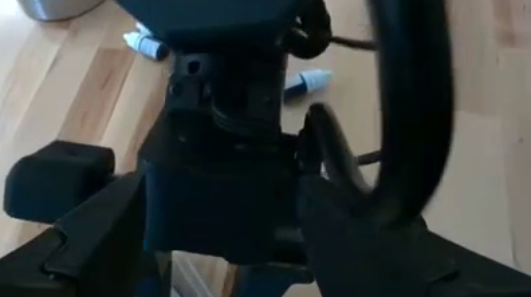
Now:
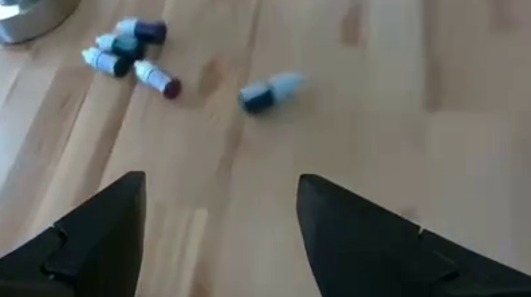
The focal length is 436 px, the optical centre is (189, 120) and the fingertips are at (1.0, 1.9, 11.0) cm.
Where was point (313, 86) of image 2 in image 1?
[338, 82]
